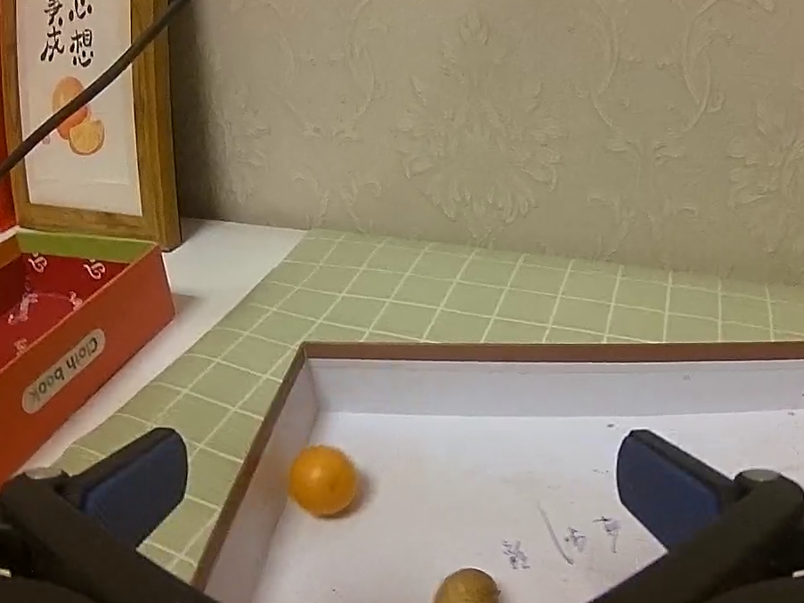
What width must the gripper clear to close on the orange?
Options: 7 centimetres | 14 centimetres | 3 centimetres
3 centimetres
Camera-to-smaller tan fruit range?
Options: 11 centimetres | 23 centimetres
23 centimetres
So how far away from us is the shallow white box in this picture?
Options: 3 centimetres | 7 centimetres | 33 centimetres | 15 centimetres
33 centimetres
